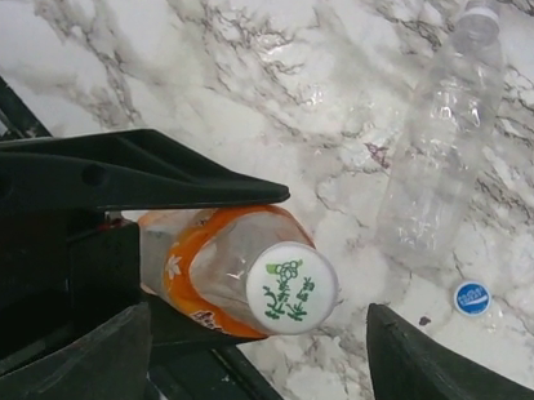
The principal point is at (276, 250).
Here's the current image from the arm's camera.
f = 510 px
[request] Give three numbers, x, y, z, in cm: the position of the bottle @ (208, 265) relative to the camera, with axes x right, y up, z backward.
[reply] [-2.7, -0.6, -20.0]
